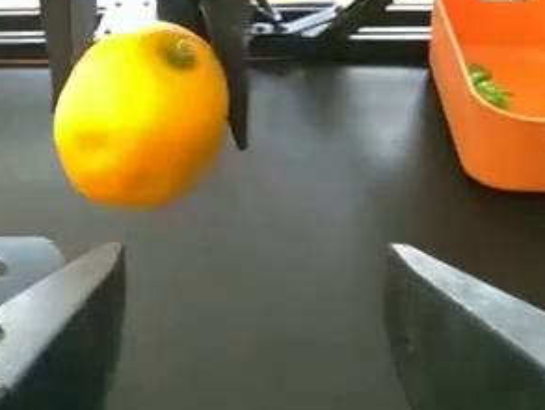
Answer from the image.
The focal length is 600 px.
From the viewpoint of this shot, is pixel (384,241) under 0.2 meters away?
No.
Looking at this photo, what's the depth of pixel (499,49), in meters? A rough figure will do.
I'd say 0.57 meters.
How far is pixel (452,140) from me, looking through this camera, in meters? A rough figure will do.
Its depth is about 0.49 meters.
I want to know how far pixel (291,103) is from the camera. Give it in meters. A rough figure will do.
0.52 meters.
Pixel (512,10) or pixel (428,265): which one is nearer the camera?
Closer: pixel (428,265)
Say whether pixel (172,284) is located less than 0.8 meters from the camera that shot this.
Yes.
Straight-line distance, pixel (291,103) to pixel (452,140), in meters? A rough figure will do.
Roughly 0.13 meters.
